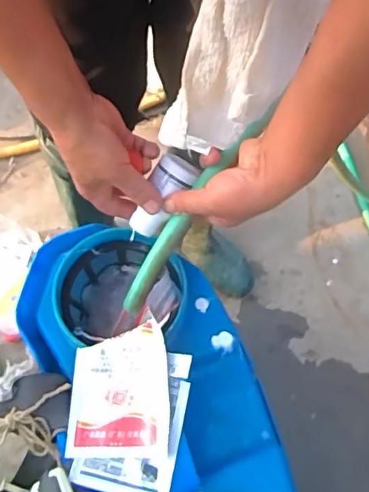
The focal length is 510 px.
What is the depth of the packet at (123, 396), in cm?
42.3
